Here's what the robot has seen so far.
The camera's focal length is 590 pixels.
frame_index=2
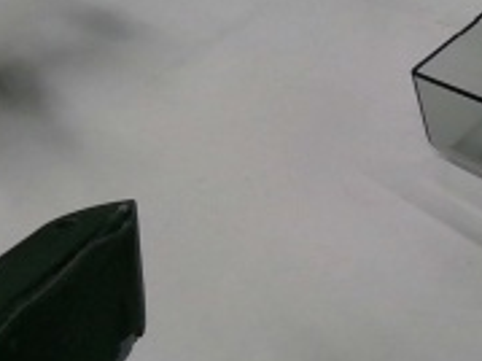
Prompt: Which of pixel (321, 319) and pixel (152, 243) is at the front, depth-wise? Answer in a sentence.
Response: Comparing pixel (321, 319) with pixel (152, 243), the nearer to the camera is pixel (321, 319).

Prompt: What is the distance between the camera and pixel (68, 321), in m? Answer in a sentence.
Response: From the viewpoint of this photo, pixel (68, 321) is 0.072 metres away.

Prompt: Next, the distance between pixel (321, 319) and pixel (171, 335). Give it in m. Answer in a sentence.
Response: A straight line from pixel (321, 319) to pixel (171, 335) would be 0.055 metres long.

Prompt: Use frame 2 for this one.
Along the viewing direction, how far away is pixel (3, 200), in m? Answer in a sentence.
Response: Looking through the camera, pixel (3, 200) is about 0.312 metres away.

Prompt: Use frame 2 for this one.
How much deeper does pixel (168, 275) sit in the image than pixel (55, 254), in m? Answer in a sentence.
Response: Measured from the camera, pixel (168, 275) sits behind pixel (55, 254) by 0.158 metres.

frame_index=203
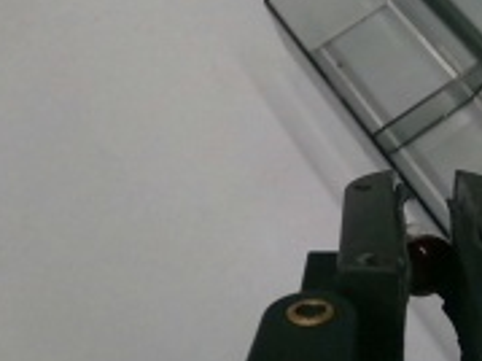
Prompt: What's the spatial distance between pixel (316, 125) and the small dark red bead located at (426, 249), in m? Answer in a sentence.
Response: The segment joining pixel (316, 125) and the small dark red bead located at (426, 249) has a length of 0.151 metres.

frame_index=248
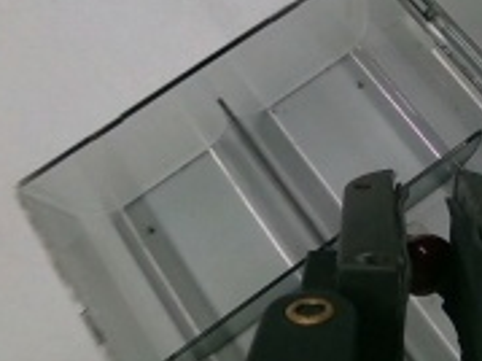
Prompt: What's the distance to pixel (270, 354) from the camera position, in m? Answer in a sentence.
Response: The picture puts pixel (270, 354) at a depth of 0.065 metres.

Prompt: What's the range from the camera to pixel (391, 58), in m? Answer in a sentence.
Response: Pixel (391, 58) is at a depth of 0.203 metres.

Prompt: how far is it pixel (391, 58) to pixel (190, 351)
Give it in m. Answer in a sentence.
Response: The Euclidean distance from pixel (391, 58) to pixel (190, 351) measures 0.119 metres.

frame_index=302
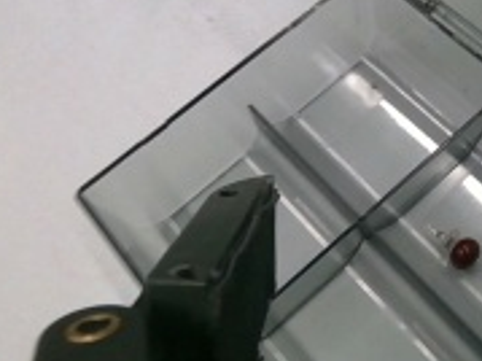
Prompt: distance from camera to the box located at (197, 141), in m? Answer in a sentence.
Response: The camera depth at the box located at (197, 141) is 0.208 metres.

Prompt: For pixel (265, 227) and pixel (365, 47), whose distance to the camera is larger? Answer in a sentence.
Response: Ranking pixel (265, 227) and pixel (365, 47) by depth, the farther comes out as pixel (365, 47).

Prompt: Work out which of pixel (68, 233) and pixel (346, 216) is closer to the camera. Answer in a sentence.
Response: Looking at pixel (68, 233) and pixel (346, 216), what sits nearer the lens is pixel (346, 216).

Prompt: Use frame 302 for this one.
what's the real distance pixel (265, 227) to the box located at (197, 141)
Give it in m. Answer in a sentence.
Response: The distance of pixel (265, 227) from the box located at (197, 141) is about 0.117 metres.

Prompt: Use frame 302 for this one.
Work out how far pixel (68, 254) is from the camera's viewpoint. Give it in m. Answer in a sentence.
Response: Measured from the camera, pixel (68, 254) is 0.239 metres away.

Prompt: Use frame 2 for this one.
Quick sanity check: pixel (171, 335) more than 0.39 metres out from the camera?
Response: no

